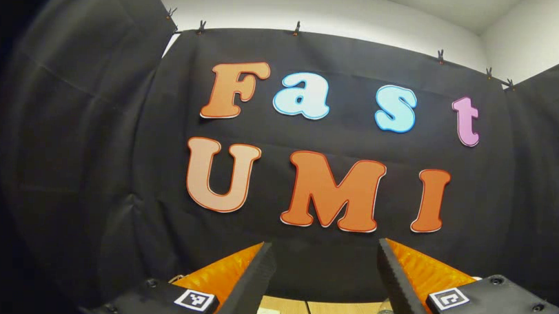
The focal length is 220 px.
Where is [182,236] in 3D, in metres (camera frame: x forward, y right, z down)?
(0.827, -0.431, 0.385)

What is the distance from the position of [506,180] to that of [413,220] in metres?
0.565

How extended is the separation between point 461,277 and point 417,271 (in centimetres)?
2.6

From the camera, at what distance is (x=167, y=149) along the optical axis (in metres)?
0.888

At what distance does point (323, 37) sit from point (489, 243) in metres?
1.422

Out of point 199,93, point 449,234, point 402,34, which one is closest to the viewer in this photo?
point 449,234

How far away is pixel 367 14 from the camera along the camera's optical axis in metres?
1.416

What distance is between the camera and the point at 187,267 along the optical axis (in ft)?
2.747

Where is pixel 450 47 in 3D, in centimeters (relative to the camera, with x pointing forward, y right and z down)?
(128.1, 147.6, -111.1)

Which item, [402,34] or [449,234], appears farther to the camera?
[402,34]

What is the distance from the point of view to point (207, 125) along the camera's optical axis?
0.888m

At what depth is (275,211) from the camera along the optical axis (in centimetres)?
78.3

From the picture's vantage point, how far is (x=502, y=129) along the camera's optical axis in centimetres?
62.1

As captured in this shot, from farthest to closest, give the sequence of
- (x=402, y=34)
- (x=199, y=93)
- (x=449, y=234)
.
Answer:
(x=402, y=34)
(x=199, y=93)
(x=449, y=234)

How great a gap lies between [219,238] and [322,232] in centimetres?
40.6

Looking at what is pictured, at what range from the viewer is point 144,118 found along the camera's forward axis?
0.856m

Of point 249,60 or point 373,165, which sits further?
point 249,60

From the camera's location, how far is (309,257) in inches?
29.49

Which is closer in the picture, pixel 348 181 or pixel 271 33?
pixel 348 181

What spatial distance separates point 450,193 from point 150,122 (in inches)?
51.99

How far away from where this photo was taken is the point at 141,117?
85.3 centimetres

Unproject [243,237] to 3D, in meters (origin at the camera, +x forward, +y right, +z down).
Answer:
(0.792, -0.148, 0.352)

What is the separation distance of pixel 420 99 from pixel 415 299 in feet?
3.131
